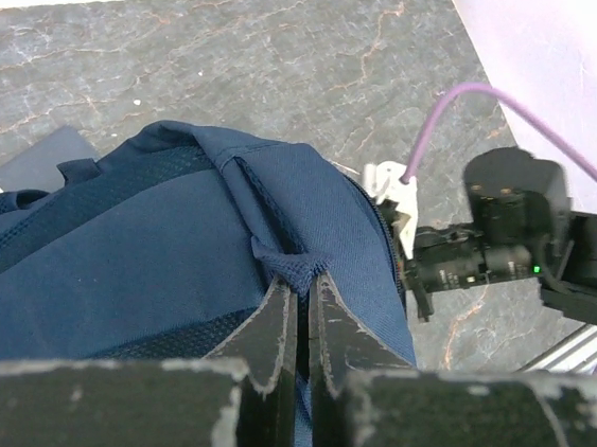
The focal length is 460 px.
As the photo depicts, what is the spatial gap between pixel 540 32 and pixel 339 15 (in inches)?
14.16

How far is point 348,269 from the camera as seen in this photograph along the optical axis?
178 mm

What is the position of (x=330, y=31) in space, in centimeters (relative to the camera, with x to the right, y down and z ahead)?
(5.2, -31.4, 74.1)

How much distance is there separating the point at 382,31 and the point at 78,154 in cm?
53.2

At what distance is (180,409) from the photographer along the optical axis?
33 mm

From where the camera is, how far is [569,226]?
0.359 meters

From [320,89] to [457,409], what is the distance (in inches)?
27.95

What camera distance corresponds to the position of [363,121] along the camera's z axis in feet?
2.373

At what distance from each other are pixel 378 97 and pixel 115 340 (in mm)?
638

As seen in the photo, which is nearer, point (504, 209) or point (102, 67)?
point (504, 209)

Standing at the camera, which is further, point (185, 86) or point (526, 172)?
point (185, 86)

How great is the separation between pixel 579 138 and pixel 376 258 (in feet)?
2.518

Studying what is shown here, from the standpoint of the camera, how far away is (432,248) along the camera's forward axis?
398 millimetres

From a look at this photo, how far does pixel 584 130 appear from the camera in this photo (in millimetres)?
771

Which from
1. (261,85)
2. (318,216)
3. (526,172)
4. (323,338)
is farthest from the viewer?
(261,85)

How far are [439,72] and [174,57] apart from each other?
46.5 centimetres

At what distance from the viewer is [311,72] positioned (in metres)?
0.708

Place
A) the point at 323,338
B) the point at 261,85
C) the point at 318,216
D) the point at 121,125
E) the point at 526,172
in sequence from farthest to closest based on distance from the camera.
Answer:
the point at 261,85
the point at 121,125
the point at 526,172
the point at 318,216
the point at 323,338

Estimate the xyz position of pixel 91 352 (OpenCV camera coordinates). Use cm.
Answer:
(-9.1, 5.7, 20.4)

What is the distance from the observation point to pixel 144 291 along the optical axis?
0.656 feet

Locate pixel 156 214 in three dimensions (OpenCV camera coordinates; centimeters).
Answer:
(-6.3, -0.4, 20.6)

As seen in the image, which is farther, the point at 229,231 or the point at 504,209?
the point at 504,209

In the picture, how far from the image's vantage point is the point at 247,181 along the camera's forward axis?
192 millimetres
